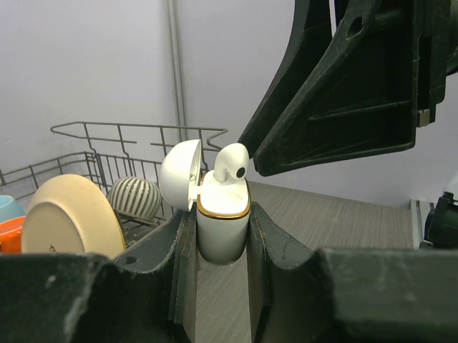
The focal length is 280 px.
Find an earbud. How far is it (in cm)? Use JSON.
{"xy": [231, 162], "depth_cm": 12.9}
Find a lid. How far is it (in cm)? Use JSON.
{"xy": [180, 168], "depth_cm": 10.7}
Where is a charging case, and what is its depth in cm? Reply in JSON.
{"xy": [223, 203], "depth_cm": 11.5}
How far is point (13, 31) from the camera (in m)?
0.549
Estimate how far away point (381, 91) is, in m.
0.137
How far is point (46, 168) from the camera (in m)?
0.642
